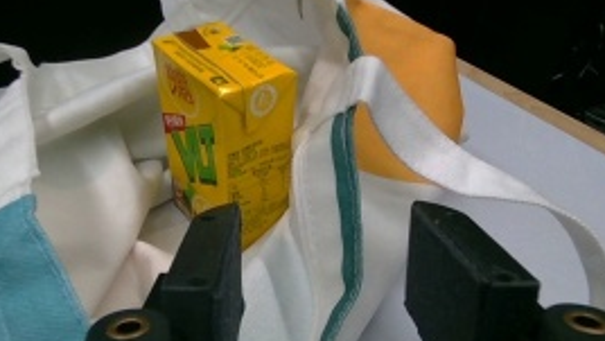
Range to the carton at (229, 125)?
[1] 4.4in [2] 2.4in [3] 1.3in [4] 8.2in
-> [4]
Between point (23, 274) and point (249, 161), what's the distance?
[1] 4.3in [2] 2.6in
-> [1]
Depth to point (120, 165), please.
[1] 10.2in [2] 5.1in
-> [1]
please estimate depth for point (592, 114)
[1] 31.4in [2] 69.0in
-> [2]
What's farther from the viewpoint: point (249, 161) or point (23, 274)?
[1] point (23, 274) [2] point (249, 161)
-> [2]
